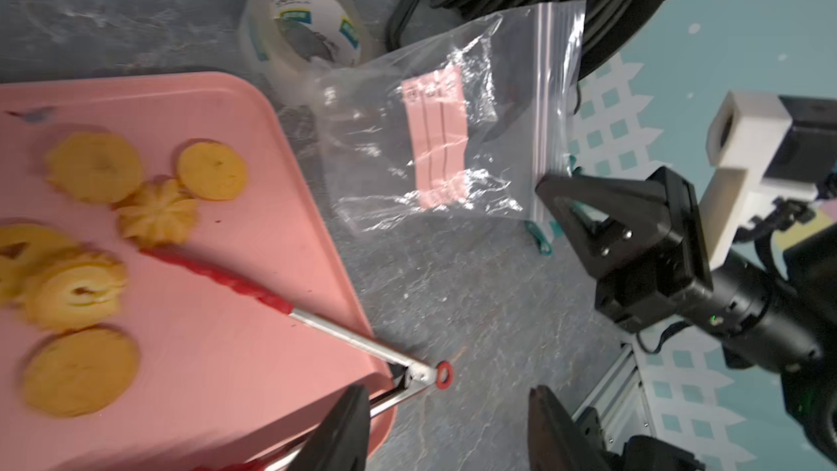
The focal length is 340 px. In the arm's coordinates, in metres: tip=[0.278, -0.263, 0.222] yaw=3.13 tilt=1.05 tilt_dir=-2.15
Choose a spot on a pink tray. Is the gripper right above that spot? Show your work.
Pink tray: pixel (243, 377)
Where the gripper would land: (247, 371)
Offset right in the picture ≈ -0.002 m
Offset up in the picture ≈ -0.004 m
Picture right, in the arm's axes = (cos(yaw), sin(yaw)) = (cos(3.13), sin(3.13)) = (-1.000, 0.012)
Picture up, in the arm's axes = (-sin(yaw), cos(yaw)) = (-0.012, -1.000)
Move = offset right * picture right + offset up * picture up = -0.002 * (-1.000, 0.012) + (-0.004) * (-0.012, -1.000) = (0.002, 0.004) m
Goal = tip + move = (0.278, -0.263) + (0.002, 0.004) = (0.280, -0.259) m
Distance to move = sqrt(0.002^2 + 0.004^2) = 0.004 m
Lined up (within 0.02 m)? 0.004 < 0.02, so yes
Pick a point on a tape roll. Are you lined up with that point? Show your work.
Tape roll: pixel (299, 21)
Where the gripper would land: (247, 371)
Offset right in the picture ≈ -0.010 m, ignoring height (the point only appears right of the landing spot because of the viewpoint)
Offset up in the picture ≈ 0.290 m
Picture right, in the arm's axes = (cos(yaw), sin(yaw)) = (cos(3.13), sin(3.13)) = (-1.000, 0.012)
Picture up, in the arm's axes = (-sin(yaw), cos(yaw)) = (-0.012, -1.000)
Move = offset right * picture right + offset up * picture up = -0.010 * (-1.000, 0.012) + 0.290 * (-0.012, -1.000) = (0.007, -0.290) m
Goal = tip + move = (0.278, -0.263) + (0.007, -0.290) = (0.285, -0.553) m
Distance to move = sqrt(0.007^2 + (-0.290)^2) = 0.290 m
Lined up (within 0.02 m)? 0.290 >= 0.02, so no
